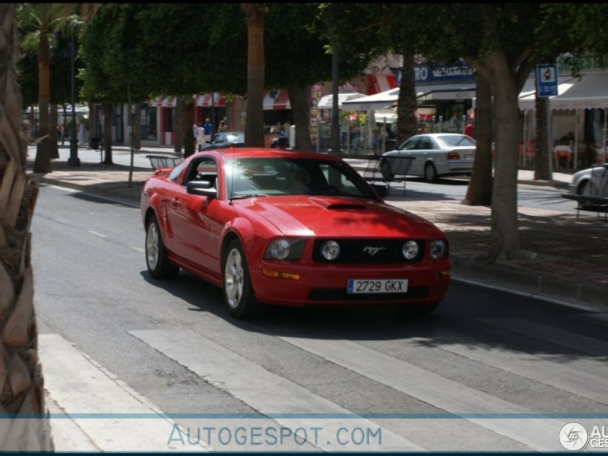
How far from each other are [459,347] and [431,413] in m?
2.17

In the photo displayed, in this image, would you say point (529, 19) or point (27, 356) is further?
point (529, 19)

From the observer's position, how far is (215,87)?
30262 mm

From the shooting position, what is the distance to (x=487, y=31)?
12.2 meters

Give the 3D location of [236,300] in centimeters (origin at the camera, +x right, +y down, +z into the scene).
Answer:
(-61, 65, 925)

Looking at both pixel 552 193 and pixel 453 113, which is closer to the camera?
pixel 552 193

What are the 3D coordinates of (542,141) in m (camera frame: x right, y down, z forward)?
(7.31, -2.64, 31.83)

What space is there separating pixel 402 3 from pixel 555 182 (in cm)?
1947

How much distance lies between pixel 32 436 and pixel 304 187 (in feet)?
22.6

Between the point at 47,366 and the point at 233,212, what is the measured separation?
2779 millimetres

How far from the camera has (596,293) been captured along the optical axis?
1071 cm

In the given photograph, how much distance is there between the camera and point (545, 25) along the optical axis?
38.2 feet

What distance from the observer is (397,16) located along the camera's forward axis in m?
13.0

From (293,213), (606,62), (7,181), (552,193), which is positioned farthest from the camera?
(606,62)

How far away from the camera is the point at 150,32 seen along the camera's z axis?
28.0 meters

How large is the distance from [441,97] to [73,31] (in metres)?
16.4

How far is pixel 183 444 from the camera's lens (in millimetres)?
5409

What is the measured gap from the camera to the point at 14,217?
3.30 m

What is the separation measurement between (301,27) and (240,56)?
2.72m

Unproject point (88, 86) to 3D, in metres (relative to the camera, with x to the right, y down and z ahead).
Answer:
(-7.00, -4.61, 33.51)

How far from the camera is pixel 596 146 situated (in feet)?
121

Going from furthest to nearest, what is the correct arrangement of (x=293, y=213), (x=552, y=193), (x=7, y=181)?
(x=552, y=193), (x=293, y=213), (x=7, y=181)

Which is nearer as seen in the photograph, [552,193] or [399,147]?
[552,193]
